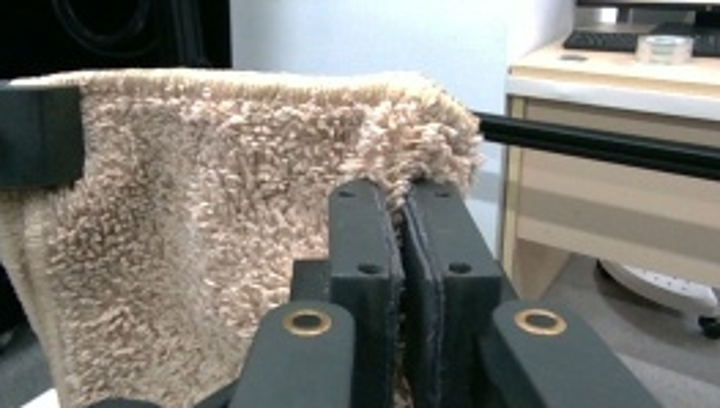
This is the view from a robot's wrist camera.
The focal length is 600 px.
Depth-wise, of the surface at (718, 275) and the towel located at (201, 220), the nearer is the towel located at (201, 220).
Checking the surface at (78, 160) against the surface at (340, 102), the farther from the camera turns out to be the surface at (78, 160).
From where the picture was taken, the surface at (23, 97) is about 13 centimeters away.
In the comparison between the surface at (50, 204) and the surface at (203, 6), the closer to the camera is the surface at (50, 204).
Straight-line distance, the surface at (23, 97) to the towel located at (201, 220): 5 centimeters.
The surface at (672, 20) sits 150 centimeters from the camera.
